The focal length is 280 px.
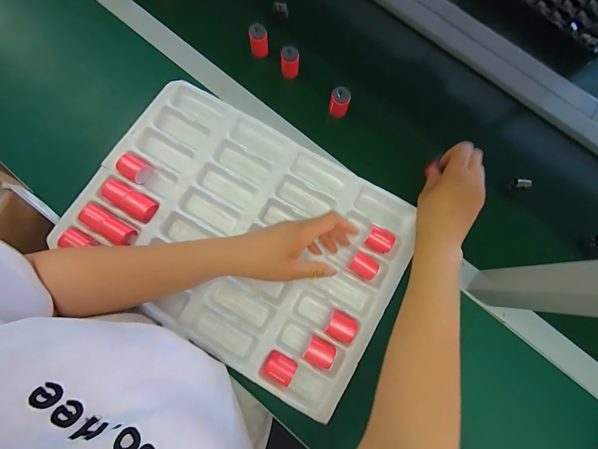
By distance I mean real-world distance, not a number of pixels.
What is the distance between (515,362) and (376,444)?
0.382m

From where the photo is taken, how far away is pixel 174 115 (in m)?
0.441

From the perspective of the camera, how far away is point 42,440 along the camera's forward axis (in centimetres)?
16.4

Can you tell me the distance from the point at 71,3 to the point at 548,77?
2.853ft

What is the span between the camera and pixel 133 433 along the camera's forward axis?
18.9cm

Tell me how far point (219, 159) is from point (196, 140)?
0.050 m

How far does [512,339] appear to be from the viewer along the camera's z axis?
1.676 ft

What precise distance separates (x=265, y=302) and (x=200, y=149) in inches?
9.80

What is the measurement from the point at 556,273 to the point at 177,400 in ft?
1.248

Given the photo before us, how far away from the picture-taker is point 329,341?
380 mm

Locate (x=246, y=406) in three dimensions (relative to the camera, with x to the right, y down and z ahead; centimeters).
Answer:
(-7.5, 25.6, 40.2)

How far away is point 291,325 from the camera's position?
402mm

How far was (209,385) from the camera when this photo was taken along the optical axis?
0.274 meters

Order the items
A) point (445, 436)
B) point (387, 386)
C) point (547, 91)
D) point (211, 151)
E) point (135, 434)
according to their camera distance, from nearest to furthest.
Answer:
1. point (135, 434)
2. point (445, 436)
3. point (387, 386)
4. point (211, 151)
5. point (547, 91)

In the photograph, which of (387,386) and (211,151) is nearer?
(387,386)

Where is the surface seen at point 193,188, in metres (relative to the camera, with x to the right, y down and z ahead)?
(-0.153, -0.051, 0.412)

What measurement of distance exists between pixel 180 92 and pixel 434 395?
1.733ft

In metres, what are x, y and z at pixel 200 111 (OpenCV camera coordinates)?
(-0.158, -0.181, 0.455)

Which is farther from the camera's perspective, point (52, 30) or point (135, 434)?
point (52, 30)

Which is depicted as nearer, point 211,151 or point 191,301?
point 191,301

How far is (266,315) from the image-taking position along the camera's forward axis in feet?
1.310

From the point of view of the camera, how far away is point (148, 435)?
19.5 centimetres

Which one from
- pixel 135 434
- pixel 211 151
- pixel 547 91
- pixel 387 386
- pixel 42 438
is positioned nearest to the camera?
pixel 42 438
